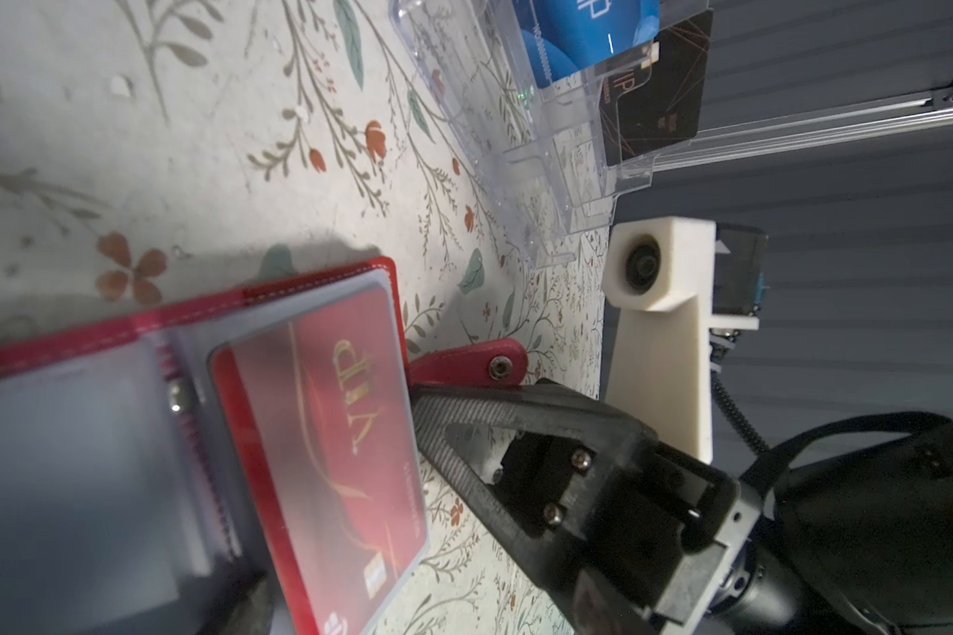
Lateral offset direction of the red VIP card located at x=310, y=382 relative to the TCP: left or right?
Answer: That's left.
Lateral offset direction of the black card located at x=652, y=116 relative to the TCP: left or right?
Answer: That's right.
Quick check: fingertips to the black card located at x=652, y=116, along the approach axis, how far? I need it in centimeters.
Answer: 21.5 centimeters forward.
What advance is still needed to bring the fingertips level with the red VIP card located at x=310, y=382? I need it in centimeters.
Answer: The red VIP card located at x=310, y=382 is 1.9 centimeters ahead.
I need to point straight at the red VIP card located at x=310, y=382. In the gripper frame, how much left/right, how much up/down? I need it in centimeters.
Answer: To center the red VIP card located at x=310, y=382 on the tool axis, the gripper moves 2.6 centimeters left and 4.2 centimeters up.
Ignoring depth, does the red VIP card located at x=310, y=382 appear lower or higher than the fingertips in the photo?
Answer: The red VIP card located at x=310, y=382 is higher in the photo.
